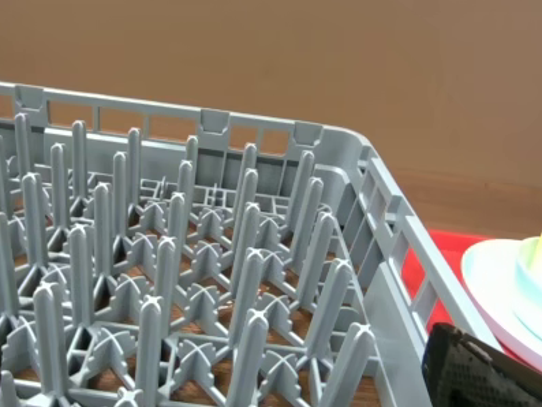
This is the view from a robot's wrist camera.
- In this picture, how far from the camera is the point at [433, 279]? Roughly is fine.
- 11 inches
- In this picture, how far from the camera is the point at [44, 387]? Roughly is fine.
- 9 inches
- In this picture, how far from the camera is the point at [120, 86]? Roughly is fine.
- 23 inches
